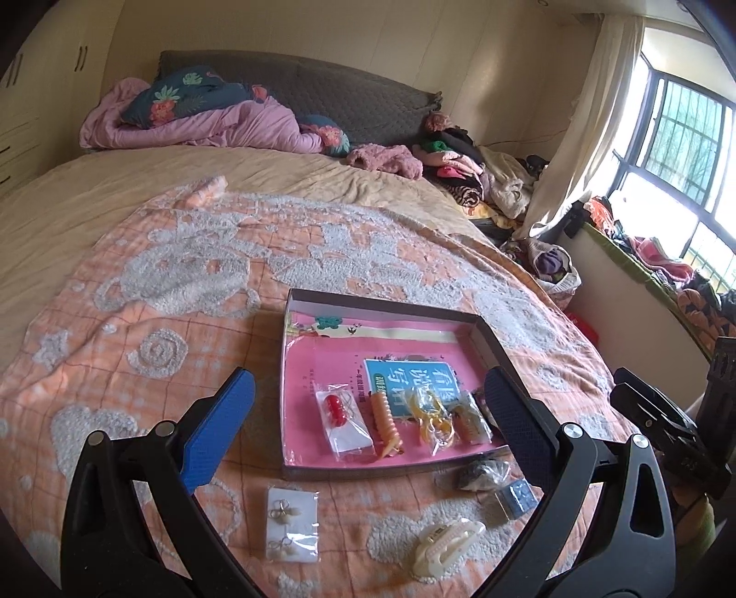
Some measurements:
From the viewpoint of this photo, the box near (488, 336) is 40.9 cm away.
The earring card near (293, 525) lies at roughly 15.5 cm from the camera.
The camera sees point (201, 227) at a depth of 46.2 cm.
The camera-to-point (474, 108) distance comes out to 189.6 cm.
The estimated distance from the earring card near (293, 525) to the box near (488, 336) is 36.7 cm.
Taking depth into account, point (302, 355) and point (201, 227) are 34.4 cm apart.
